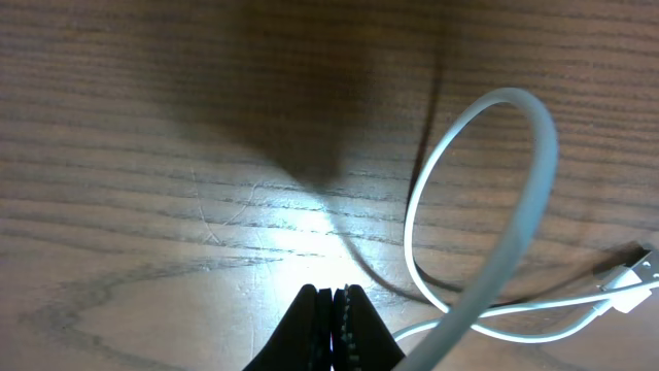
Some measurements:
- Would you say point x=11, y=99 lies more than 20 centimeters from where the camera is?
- no
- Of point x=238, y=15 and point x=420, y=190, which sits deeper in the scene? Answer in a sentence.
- Point x=420, y=190 sits farther back.
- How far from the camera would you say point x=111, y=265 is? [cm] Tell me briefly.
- Roughly 13.0 centimeters from the viewpoint.
